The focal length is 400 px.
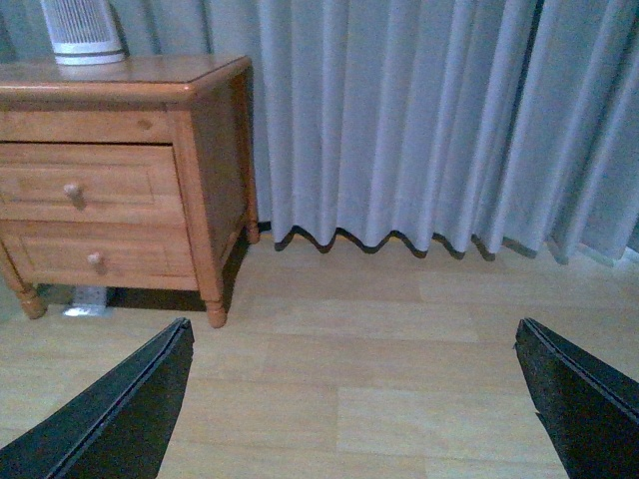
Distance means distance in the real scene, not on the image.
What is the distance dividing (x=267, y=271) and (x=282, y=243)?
0.125 meters

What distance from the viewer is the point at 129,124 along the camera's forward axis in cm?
60.7

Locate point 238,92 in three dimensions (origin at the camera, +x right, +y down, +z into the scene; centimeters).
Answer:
(-17.5, -32.7, 85.0)

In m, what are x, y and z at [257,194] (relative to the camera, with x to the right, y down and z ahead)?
(-0.163, -0.131, 1.037)

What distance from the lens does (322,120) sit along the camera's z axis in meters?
0.871

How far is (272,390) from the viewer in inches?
28.51

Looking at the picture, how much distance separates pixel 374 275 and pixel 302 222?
0.236 meters

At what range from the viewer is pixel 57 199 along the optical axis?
0.683 m

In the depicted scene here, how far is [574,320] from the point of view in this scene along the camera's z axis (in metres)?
0.881

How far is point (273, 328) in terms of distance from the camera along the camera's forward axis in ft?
2.845

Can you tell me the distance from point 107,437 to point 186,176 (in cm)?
62.9

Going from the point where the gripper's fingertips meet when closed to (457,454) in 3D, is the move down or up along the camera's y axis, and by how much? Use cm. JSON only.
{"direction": "down", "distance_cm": 30.8}

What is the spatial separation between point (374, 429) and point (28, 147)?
73.0 centimetres

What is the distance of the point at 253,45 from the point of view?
824 mm

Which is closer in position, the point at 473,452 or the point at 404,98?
the point at 473,452

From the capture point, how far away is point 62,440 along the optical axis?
62 millimetres

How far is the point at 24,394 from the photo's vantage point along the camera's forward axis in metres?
0.717

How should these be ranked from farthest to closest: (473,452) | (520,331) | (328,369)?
(328,369), (473,452), (520,331)

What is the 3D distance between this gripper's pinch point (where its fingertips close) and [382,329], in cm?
79.1

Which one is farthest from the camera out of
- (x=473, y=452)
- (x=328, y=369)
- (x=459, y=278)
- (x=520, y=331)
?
(x=459, y=278)

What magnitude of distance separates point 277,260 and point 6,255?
0.597 m

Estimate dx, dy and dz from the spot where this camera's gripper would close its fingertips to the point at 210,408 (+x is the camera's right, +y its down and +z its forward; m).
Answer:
(-0.199, 0.265, 0.590)

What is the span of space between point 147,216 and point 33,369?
0.397 metres

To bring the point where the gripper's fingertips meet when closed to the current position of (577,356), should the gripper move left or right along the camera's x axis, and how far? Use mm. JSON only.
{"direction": "right", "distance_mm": 46}

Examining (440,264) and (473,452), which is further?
(440,264)

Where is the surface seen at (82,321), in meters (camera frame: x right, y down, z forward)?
(-0.534, 0.175, 0.887)

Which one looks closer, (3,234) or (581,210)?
(3,234)
